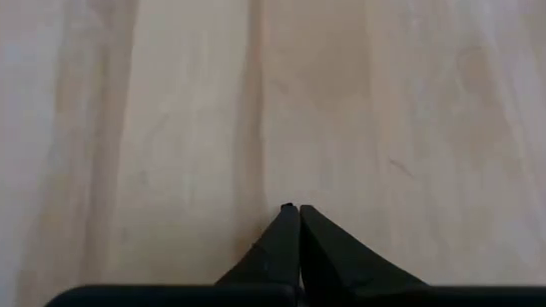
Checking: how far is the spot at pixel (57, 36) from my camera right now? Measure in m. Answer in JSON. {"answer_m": 0.120}
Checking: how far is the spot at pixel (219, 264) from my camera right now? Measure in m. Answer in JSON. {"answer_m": 0.104}
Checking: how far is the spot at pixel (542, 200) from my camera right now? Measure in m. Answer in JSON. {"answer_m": 0.121}
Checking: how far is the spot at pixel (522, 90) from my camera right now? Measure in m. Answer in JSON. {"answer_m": 0.133}
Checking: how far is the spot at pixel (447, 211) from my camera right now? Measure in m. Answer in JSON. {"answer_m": 0.116}
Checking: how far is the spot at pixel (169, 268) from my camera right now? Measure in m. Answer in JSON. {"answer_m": 0.102}
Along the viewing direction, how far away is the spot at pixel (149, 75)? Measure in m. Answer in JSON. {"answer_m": 0.120}
